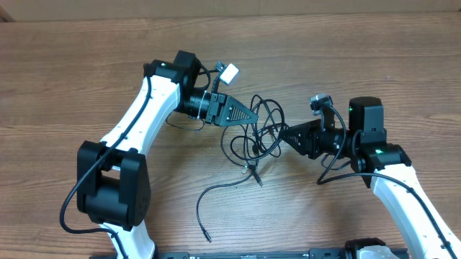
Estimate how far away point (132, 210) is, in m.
0.472
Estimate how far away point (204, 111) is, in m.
0.672
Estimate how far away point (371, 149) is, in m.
0.587
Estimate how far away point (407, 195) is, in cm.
50.3
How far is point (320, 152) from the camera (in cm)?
71.5
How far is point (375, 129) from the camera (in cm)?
61.3
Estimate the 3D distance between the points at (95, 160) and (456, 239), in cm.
50.3
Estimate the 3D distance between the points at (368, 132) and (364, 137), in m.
0.013
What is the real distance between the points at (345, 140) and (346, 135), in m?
0.011
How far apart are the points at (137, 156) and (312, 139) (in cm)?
37.4
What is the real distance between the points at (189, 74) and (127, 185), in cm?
25.2
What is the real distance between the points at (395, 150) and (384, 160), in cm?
3.7
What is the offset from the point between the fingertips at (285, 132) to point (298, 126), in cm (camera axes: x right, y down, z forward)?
2.9, -1.5, -0.8
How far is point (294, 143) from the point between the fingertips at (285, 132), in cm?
4.7
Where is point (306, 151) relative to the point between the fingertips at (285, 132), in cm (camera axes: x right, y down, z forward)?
3.6, 4.0, -6.1
